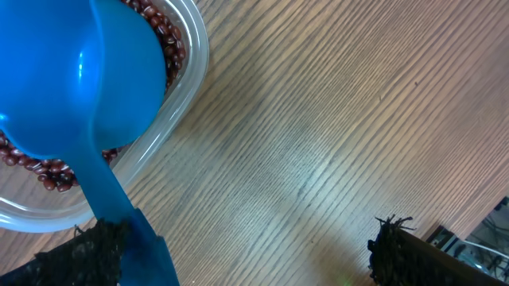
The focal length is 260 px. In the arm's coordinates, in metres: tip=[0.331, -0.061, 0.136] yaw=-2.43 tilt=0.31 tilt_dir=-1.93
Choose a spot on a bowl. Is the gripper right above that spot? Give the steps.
Bowl: at (37, 210)
Going straight down, the gripper lands at: (209, 137)
Gap right in the image: about -0.106 m
Gap up in the image: about -0.018 m
Image right, in the arm's axes = (cos(yaw), sin(yaw)) = (cos(-2.43), sin(-2.43)) = (-0.757, -0.653)
Image up, in the arm's axes = (-sin(yaw), cos(yaw)) = (0.653, -0.757)
Move = gap right * image right + gap up * image up = -0.106 * (-0.757, -0.653) + (-0.018) * (0.653, -0.757) = (0.068, 0.083) m
Goal = tip + move = (0.331, -0.061) + (0.068, 0.083) = (0.399, 0.022) m
Distance to move = sqrt(0.068^2 + 0.083^2) = 0.107 m
Lined up (within 0.02 m)? 0.107 >= 0.02, so no
